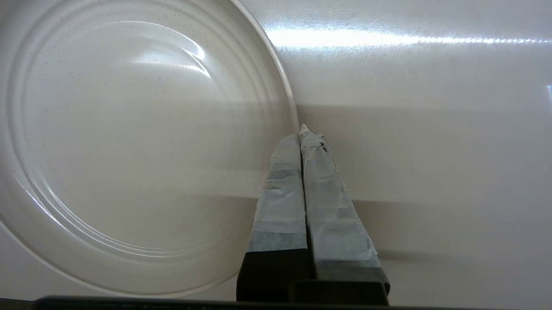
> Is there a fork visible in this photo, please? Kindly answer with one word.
No
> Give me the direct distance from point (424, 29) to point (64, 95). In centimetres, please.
21.2
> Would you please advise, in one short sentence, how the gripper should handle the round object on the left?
Please grip it gently by its raised rim and keep it level.
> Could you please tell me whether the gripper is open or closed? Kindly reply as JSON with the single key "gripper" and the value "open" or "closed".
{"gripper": "closed"}
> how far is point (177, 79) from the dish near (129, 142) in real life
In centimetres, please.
5.0
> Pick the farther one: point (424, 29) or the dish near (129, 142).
dish near (129, 142)
